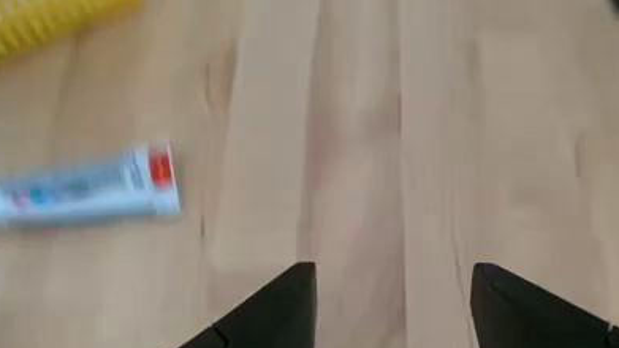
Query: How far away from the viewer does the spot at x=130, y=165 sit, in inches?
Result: 10.0 inches.
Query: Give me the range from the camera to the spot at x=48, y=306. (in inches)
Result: 9.4 inches.
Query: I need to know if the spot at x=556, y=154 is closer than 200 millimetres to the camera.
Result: No.
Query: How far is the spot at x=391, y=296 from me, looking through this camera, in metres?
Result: 0.232 metres.
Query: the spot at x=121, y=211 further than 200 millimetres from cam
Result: Yes.
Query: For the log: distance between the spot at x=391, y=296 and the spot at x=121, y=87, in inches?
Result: 7.1 inches.
